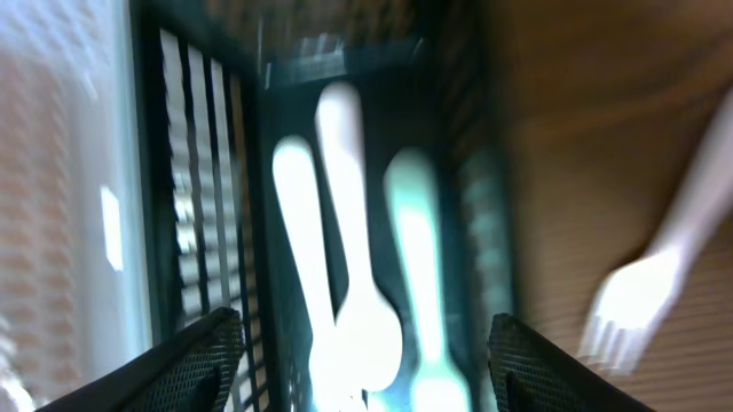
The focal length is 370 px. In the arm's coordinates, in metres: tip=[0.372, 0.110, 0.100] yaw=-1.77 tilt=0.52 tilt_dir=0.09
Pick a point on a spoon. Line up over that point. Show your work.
Spoon: at (368, 321)
Going straight down, the gripper lands at: (394, 284)
Gap right in the image ≈ -0.013 m
Gap up in the image ≈ -0.019 m
Image right, in the arm's axes = (cos(yaw), sin(yaw)) = (cos(-1.77), sin(-1.77)) = (-0.198, -0.980)
Image up, in the arm's axes = (-sin(yaw), cos(yaw)) = (0.980, -0.198)
Move = gap right × image right + gap up × image up = -0.013 × (-0.198, -0.980) + (-0.019) × (0.980, -0.198) = (-0.016, 0.017) m
Target = tip + move = (0.372, 0.110) + (-0.016, 0.017) = (0.356, 0.127) m
Length of the move = √((-0.016)² + 0.017²) = 0.023 m
Lined up already (within 0.02 m)? 0.023 ≥ 0.02, so no
